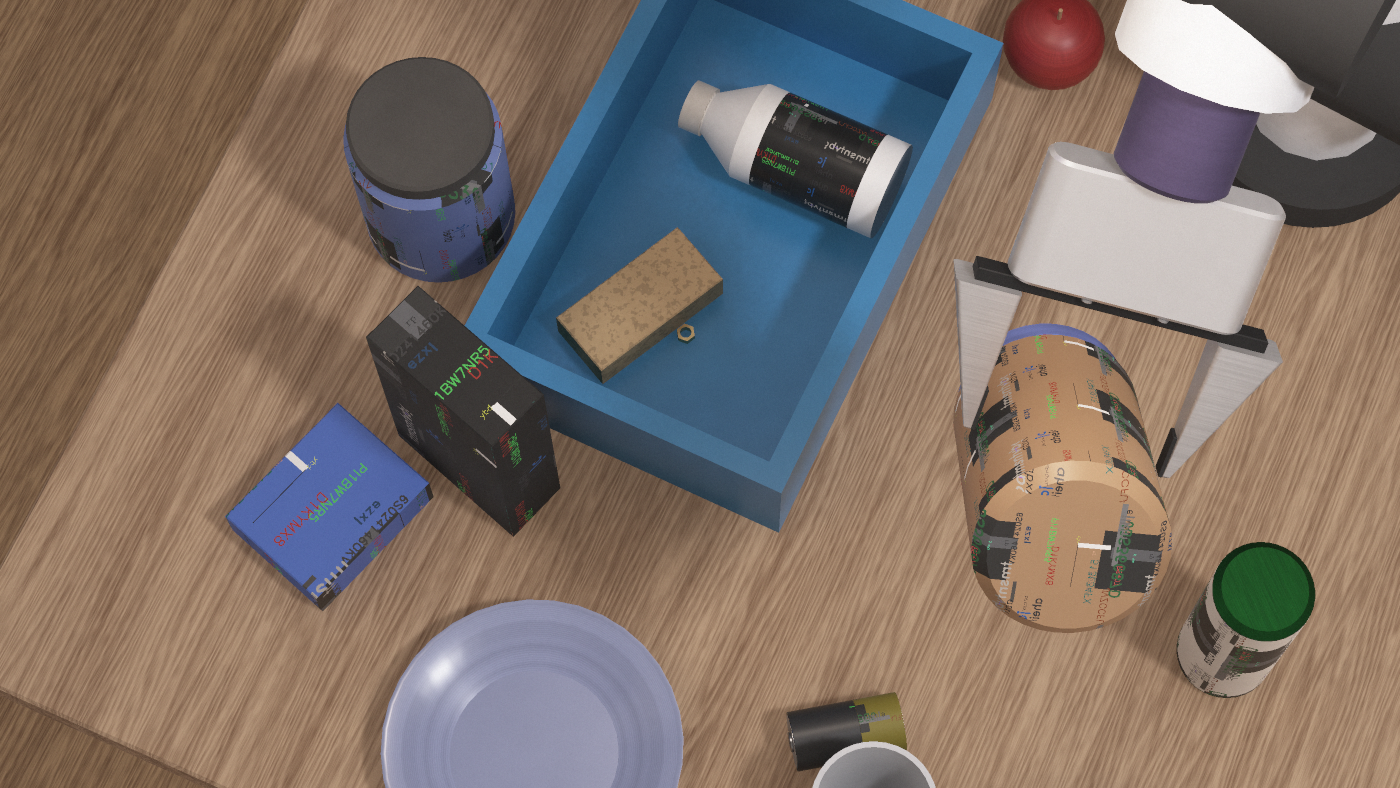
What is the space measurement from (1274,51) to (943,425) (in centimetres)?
55.4

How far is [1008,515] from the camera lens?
1197mm

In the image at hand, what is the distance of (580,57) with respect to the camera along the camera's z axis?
1737 millimetres

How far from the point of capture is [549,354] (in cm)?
167.1

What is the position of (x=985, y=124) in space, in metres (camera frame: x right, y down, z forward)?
(0.170, -0.161, 1.720)

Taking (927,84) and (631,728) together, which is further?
(927,84)

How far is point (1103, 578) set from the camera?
3.973ft

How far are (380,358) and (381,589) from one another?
16.9cm

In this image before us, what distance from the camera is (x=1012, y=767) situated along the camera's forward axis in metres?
1.591

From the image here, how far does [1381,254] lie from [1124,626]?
27.6 cm

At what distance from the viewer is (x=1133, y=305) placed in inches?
47.91

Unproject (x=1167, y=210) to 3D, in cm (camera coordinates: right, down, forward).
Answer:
(19.4, -7.6, 119.6)

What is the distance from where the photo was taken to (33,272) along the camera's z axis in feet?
8.295

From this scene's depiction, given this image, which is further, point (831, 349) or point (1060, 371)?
point (831, 349)

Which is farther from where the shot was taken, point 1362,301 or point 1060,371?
point 1362,301

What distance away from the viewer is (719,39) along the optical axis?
5.700ft

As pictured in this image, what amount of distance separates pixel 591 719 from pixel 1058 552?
1.509 ft
